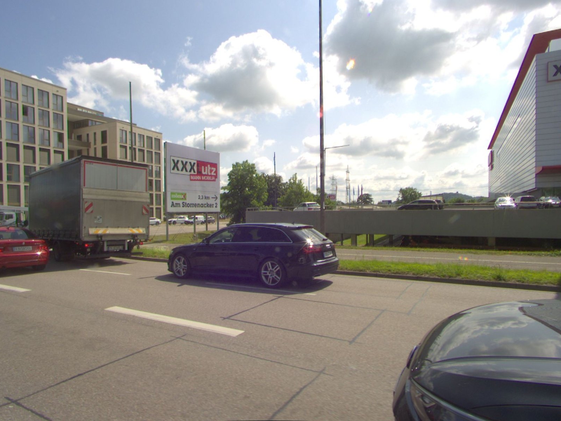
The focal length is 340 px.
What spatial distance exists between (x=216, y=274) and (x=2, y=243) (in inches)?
264

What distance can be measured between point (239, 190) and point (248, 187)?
1011 mm

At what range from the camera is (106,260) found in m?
13.9

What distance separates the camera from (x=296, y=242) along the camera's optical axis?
25.4ft

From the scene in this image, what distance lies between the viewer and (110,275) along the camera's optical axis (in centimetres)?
982

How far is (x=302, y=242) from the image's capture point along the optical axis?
7659 mm

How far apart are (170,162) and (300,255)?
1623cm

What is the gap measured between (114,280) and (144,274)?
3.97 feet

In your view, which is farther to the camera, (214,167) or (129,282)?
(214,167)

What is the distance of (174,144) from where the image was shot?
21.8m

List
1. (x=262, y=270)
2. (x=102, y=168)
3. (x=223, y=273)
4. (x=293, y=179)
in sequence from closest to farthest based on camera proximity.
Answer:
(x=262, y=270) < (x=223, y=273) < (x=102, y=168) < (x=293, y=179)

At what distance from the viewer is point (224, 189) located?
1520 inches

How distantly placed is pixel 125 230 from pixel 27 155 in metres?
64.5

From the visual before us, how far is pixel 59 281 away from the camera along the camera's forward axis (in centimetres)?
860

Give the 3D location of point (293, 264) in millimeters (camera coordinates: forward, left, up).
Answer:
(7477, -284, -1135)

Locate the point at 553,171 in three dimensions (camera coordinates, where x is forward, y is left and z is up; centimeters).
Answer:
(5502, -4198, 579)

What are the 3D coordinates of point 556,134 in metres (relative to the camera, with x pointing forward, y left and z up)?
(58.12, -44.79, 11.92)

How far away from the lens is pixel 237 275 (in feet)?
27.6

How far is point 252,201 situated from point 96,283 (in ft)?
96.7

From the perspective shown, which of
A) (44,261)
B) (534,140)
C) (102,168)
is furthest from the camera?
(534,140)

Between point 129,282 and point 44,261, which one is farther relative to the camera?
point 44,261

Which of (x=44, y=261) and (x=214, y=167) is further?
(x=214, y=167)

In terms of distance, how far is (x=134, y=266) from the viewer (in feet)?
38.5
